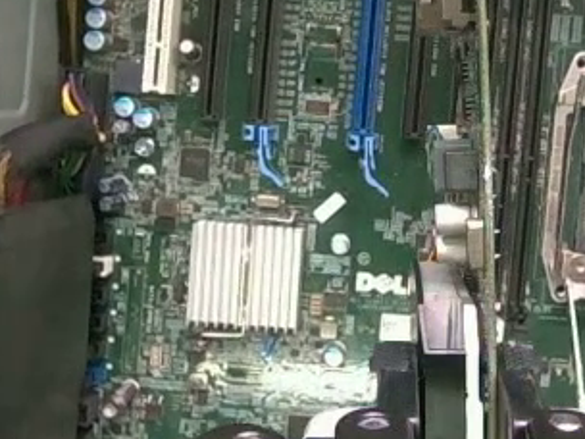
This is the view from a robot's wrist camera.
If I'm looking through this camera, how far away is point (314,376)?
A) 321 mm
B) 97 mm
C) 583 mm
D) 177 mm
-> A
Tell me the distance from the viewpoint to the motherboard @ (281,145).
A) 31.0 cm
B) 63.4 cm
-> A
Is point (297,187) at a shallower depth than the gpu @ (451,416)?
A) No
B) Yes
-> A
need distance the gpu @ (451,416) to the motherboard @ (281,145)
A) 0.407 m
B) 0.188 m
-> B
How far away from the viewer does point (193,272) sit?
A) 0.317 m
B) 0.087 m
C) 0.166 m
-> A
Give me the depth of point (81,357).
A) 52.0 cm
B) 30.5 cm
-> B
